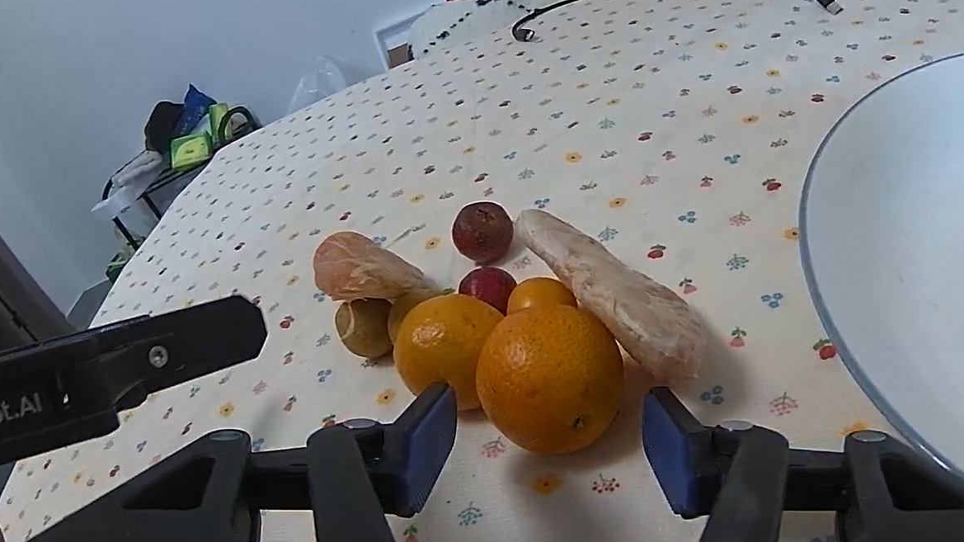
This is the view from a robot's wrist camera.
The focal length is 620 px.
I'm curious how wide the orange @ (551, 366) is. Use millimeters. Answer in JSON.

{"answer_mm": 39}

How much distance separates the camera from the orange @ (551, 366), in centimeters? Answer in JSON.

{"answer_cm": 15.6}

